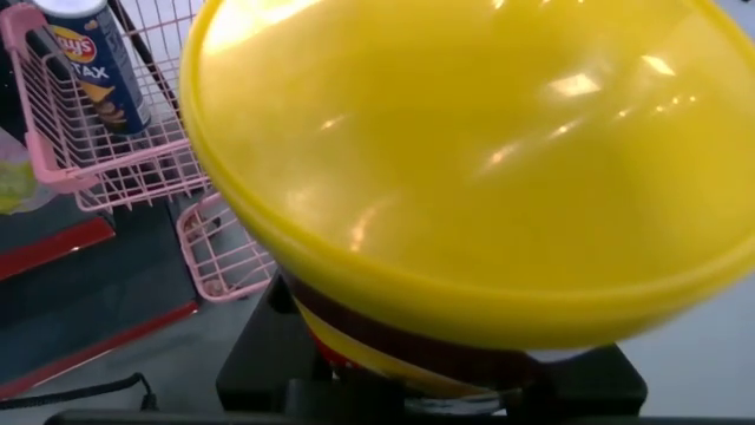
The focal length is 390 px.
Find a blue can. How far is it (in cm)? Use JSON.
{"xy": [79, 19], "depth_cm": 43.6}
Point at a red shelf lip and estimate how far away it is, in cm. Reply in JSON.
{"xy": [90, 231], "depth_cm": 64.8}
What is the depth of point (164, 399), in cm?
100.3
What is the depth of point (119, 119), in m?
0.57
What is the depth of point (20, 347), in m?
0.92
